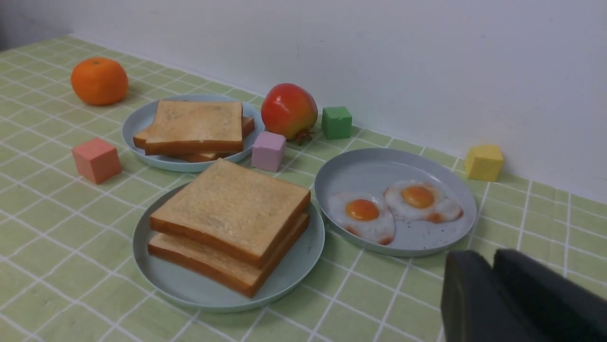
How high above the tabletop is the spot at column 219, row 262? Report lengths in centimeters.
Approx. 2.0 centimeters

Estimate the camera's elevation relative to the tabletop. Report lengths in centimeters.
Approx. 32.4 centimeters

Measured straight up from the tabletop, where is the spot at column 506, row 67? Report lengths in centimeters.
Approx. 13.4 centimeters

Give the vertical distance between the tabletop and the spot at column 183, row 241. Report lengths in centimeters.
Approx. 2.2 centimeters

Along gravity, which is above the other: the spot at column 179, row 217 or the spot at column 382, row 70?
The spot at column 382, row 70

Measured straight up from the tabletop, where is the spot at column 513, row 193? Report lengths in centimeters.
Approx. 0.0 centimeters

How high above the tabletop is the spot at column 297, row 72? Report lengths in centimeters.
Approx. 5.3 centimeters

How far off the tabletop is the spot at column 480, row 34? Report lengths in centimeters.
Approx. 16.6 centimeters

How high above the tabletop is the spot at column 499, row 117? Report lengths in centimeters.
Approx. 7.0 centimeters

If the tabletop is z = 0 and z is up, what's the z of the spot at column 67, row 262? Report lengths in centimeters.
Approx. 0.0 centimeters

